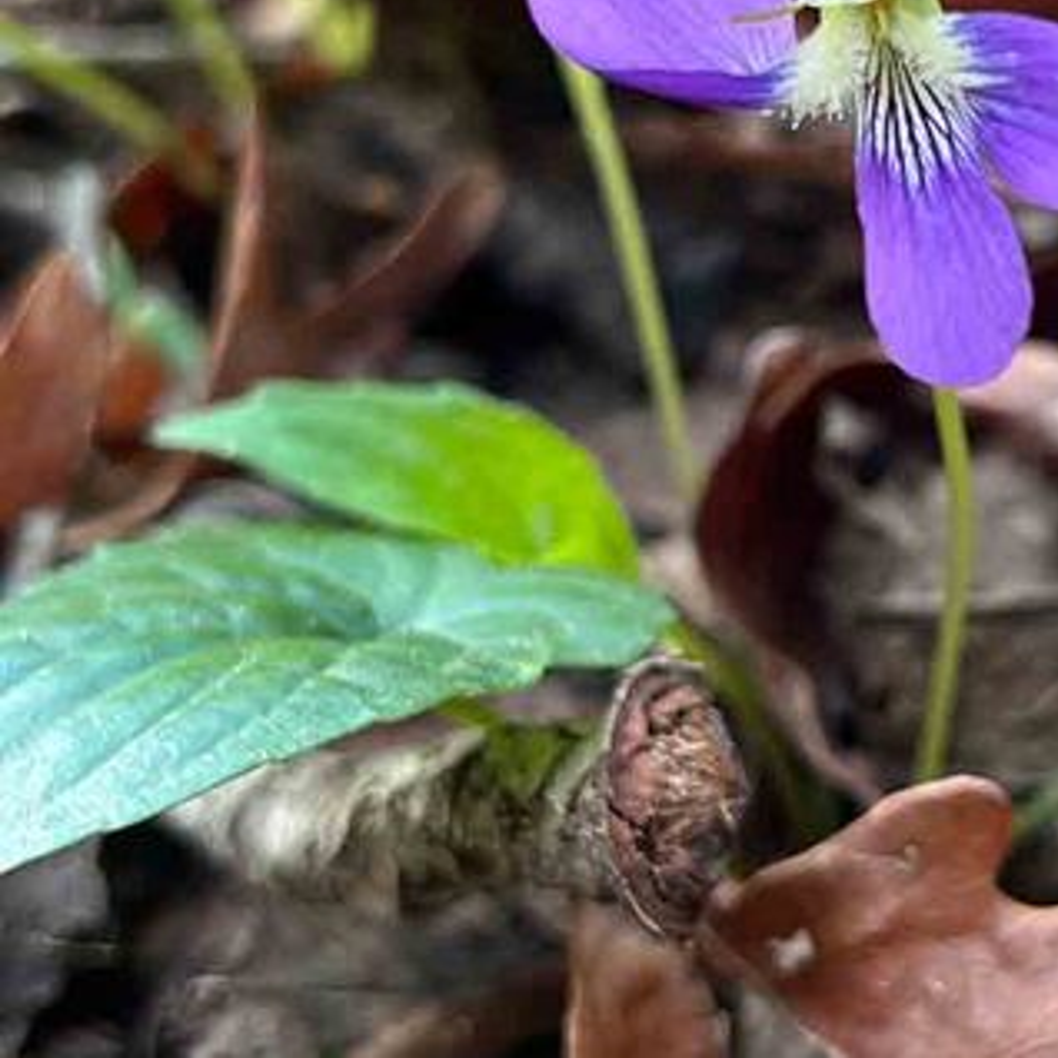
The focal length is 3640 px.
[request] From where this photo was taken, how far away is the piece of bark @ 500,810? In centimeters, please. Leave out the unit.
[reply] 16.3
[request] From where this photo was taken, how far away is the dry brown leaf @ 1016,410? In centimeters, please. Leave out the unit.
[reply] 19.4
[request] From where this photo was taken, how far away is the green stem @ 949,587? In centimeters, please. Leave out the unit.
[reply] 17.2
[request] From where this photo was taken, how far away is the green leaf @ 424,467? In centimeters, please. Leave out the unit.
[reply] 17.2
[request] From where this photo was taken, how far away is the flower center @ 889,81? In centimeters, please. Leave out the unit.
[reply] 15.7
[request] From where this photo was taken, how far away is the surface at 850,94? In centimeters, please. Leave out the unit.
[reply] 15.8
